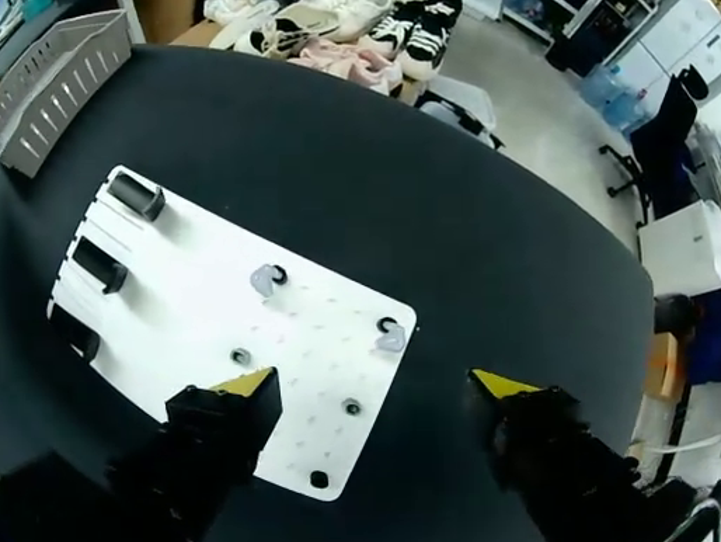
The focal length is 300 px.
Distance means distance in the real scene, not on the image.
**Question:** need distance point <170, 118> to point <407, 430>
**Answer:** approximately 34.9 cm

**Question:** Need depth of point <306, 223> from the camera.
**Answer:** approximately 21.8 cm

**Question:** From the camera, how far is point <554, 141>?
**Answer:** approximately 139.6 cm

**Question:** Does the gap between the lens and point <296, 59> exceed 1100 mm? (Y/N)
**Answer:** N

